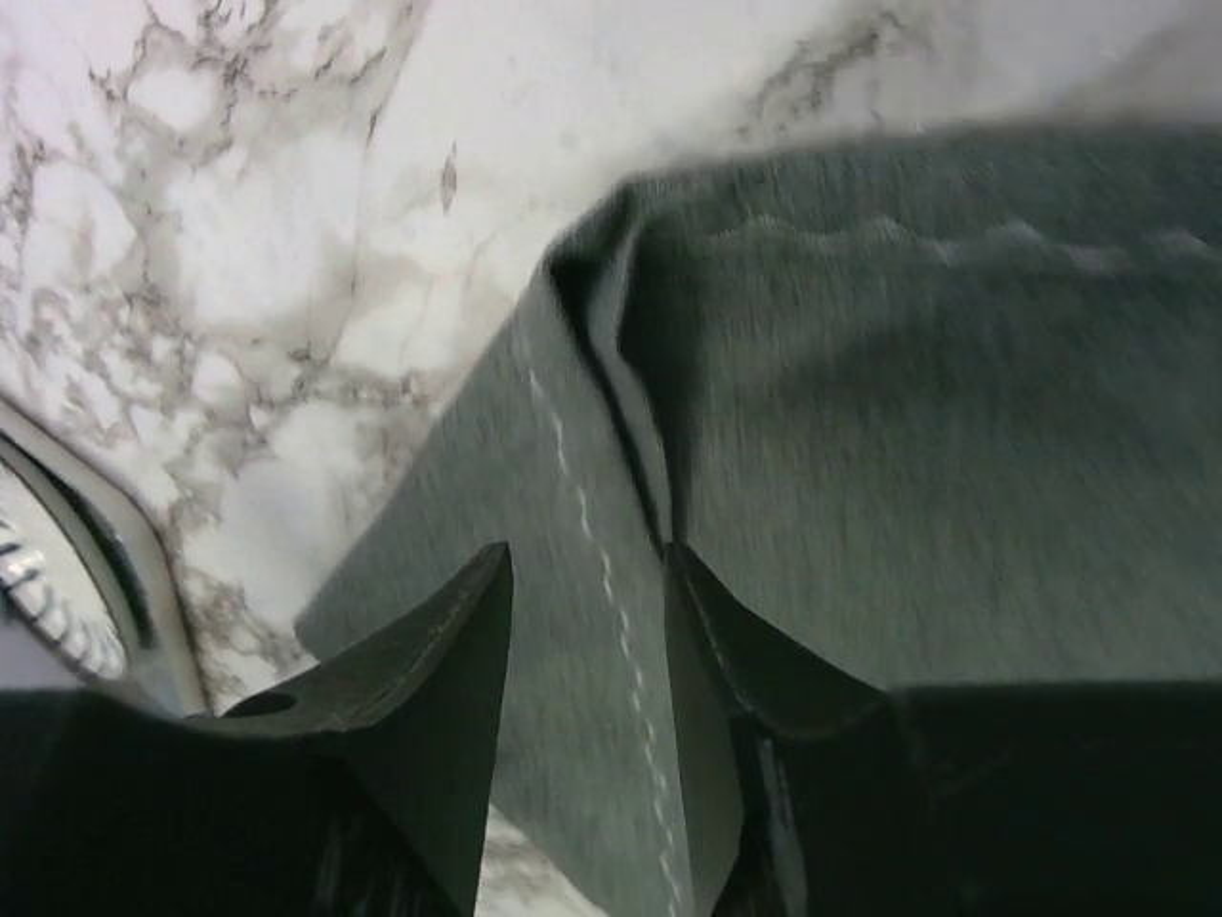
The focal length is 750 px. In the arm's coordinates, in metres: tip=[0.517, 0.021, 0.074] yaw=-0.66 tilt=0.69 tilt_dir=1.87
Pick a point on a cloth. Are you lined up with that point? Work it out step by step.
Cloth: pixel (905, 377)
Where the gripper would land if lowered straight down: (712, 454)
Error right in the image ~ 0.042 m
Error up in the image ~ 0.029 m
Image right, in the arm's axes = (cos(yaw), sin(yaw)) = (cos(-0.66), sin(-0.66)) = (0.790, -0.613)
Image up, in the arm's axes = (-sin(yaw), cos(yaw)) = (0.613, 0.790)
Move = error right * image right + error up * image up = 0.042 * (0.790, -0.613) + 0.029 * (0.613, 0.790) = (0.051, -0.003) m
New position = tip + move = (0.517, 0.021) + (0.051, -0.003) = (0.568, 0.018) m
Distance to move = sqrt(0.051**2 + (-0.003)**2) = 0.051 m
Lined up (within 0.02 m)? 0.051 >= 0.02, so no
